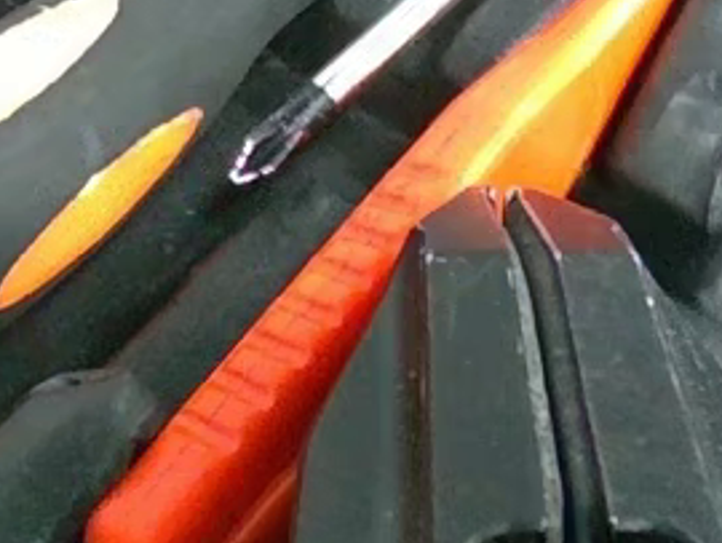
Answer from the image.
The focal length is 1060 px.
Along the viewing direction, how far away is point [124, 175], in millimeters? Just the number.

103

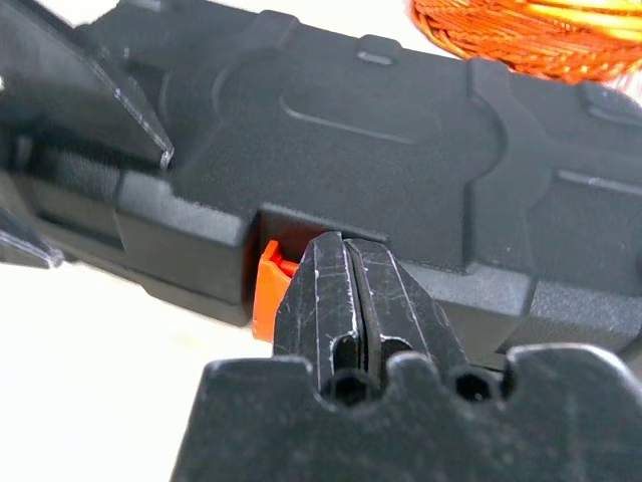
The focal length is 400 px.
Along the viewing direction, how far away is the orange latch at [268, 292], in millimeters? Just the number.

111

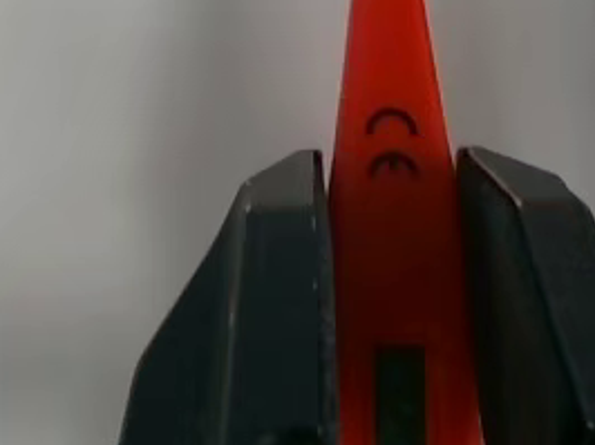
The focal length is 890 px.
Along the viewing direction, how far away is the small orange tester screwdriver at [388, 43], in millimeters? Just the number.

98

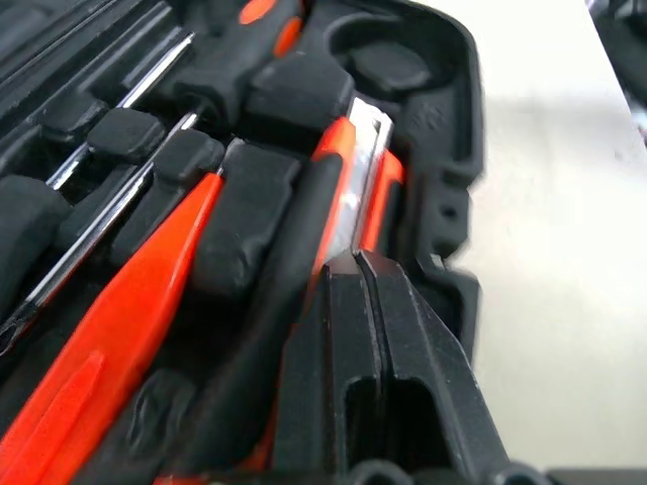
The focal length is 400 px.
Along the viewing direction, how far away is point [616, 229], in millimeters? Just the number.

146

